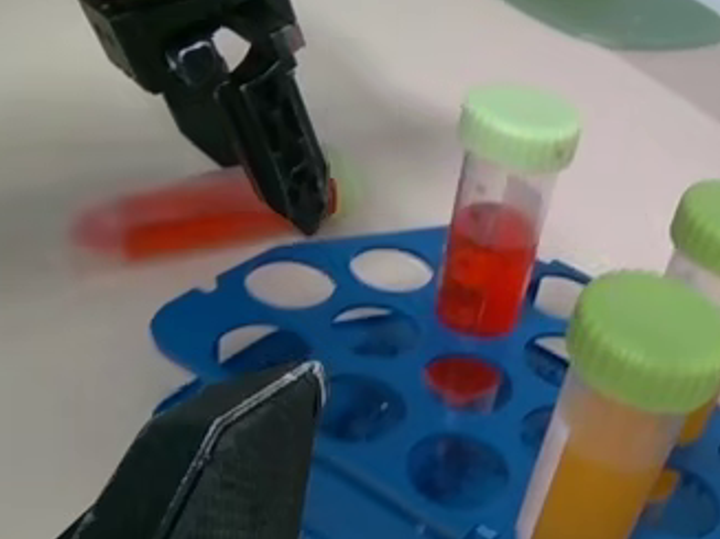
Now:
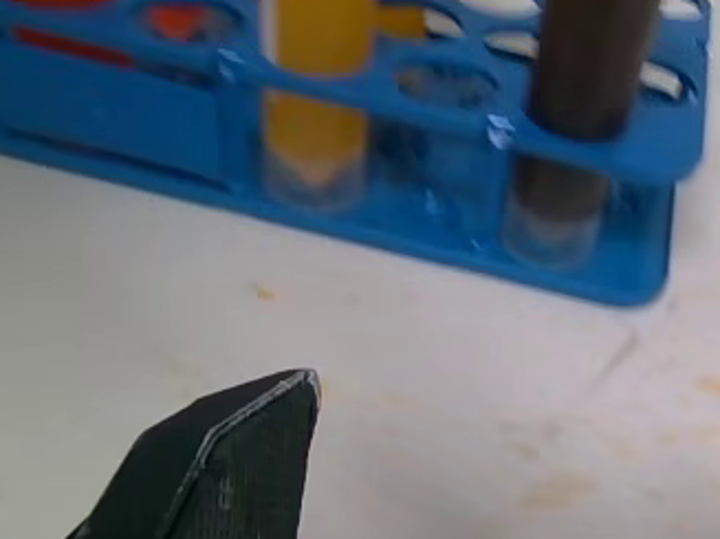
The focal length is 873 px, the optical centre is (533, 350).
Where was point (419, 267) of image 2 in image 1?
out of view
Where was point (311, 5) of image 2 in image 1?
[572, 528]
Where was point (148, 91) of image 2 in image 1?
[403, 533]
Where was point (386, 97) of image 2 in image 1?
out of view
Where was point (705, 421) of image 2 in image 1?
out of view
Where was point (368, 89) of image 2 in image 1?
out of view
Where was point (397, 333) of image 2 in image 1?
out of view
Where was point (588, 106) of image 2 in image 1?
out of view
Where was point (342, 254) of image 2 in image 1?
out of view
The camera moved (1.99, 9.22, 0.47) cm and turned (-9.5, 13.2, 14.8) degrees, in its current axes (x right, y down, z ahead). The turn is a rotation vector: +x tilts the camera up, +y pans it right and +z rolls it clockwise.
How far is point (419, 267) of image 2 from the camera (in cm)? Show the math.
Match in image 1: out of view, so can't triangulate
Depth by eye ≈ 24.4 cm
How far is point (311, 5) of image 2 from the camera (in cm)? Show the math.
Match in image 1: (572, 528)
Lens distortion: small
Without the rotation = (572, 528) rotated by (9.5, -13.2, -14.8) degrees = (398, 393)
Shift in y = 393 − 5 = 388 px
Pixels from centre = 393 − 350 = 43 px
Depth = (focal length × move down − pixels from centre × move ahead) / shift = (873 × 9.22 − 43 × 0.47) / 388 = (8049.06 − 20.21) / 388 = 8028.85 / 388 = 20.7 cm
